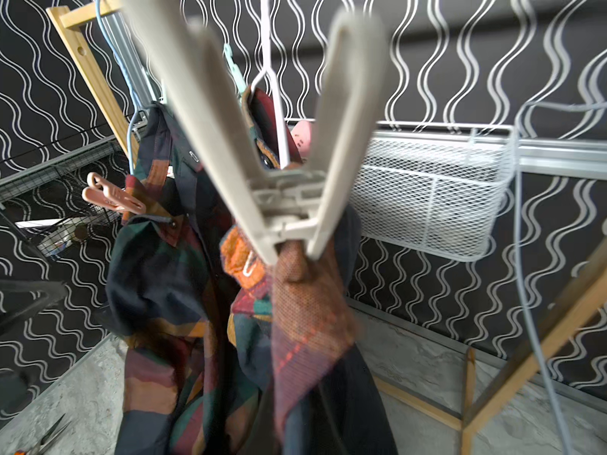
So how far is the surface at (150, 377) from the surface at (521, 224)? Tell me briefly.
Estimated: 57.5 centimetres.

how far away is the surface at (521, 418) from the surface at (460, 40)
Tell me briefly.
It's about 55.9 centimetres.

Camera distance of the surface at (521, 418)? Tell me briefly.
44.1 centimetres, roughly.

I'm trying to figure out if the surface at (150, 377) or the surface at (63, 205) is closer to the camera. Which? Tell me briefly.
That's the surface at (150, 377).

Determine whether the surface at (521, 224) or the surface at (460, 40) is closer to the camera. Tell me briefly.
The surface at (460, 40) is nearer the lens.

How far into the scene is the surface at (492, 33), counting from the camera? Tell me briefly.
It's roughly 30.4 centimetres from the lens.

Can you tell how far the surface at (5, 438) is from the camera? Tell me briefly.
It's roughly 50.0 centimetres from the lens.

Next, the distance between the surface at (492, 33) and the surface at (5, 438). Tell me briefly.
Just about 104.2 centimetres.

